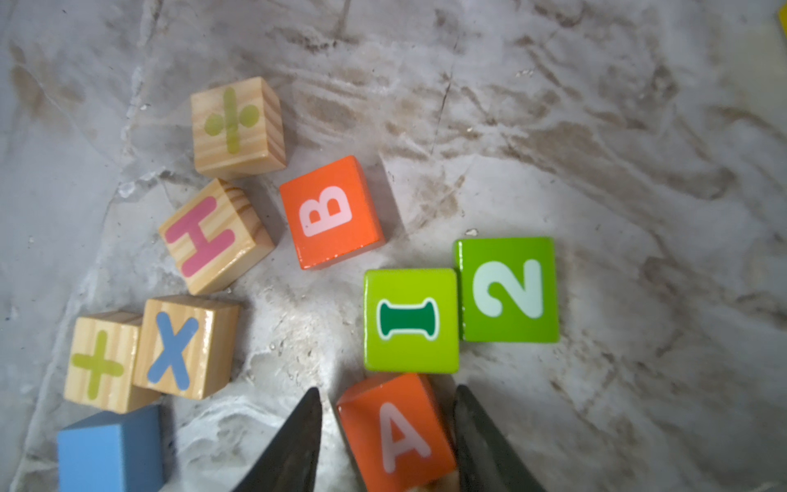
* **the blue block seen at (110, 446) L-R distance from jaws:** 4.0 in to the left
